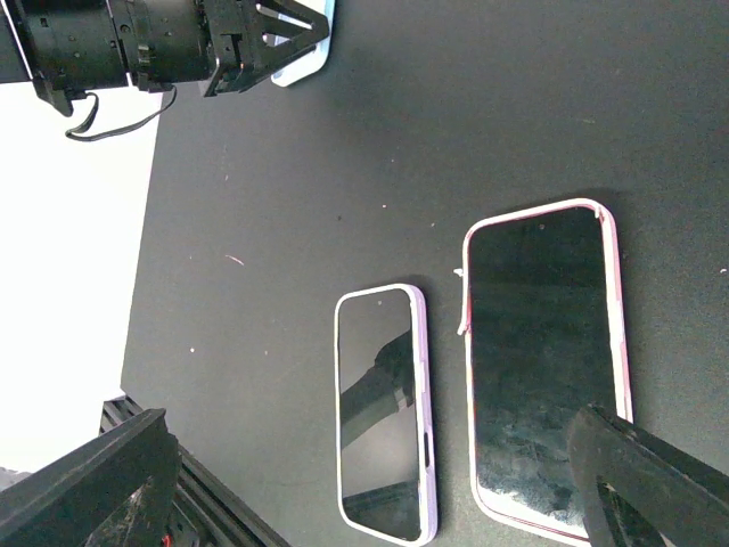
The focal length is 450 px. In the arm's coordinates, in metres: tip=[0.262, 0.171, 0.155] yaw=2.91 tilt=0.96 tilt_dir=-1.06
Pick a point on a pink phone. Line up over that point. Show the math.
Pink phone: at (543, 365)
Where the gripper would land: (597, 395)
Error right in the picture: about -0.023 m
Error up in the picture: about 0.013 m
Picture right, in the arm's axes = (cos(yaw), sin(yaw)) = (cos(2.91), sin(2.91)) = (-0.973, 0.230)
Picture up, in the arm's axes = (-sin(yaw), cos(yaw)) = (-0.230, -0.973)
Move = error right * picture right + error up * picture up = -0.023 * (-0.973, 0.230) + 0.013 * (-0.230, -0.973) = (0.019, -0.018) m
Goal = tip + move = (0.262, 0.171) + (0.019, -0.018) = (0.281, 0.153) m
Length of the move = sqrt(0.019^2 + (-0.018)^2) = 0.026 m
Lined up before the move (within 0.02 m)? 0.026 >= 0.02, so no
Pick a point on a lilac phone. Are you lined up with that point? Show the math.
Lilac phone: at (384, 411)
Where the gripper would land: (597, 395)
Error right in the picture: about -0.126 m
Error up in the picture: about -0.015 m
Picture right, in the arm's axes = (cos(yaw), sin(yaw)) = (cos(2.91), sin(2.91)) = (-0.973, 0.230)
Picture up, in the arm's axes = (-sin(yaw), cos(yaw)) = (-0.230, -0.973)
Move = error right * picture right + error up * picture up = -0.126 * (-0.973, 0.230) + (-0.015) * (-0.230, -0.973) = (0.126, -0.014) m
Goal = tip + move = (0.262, 0.171) + (0.126, -0.014) = (0.388, 0.157) m
Length of the move = sqrt(0.126^2 + (-0.014)^2) = 0.127 m
Lined up (within 0.02 m)? 0.127 >= 0.02, so no
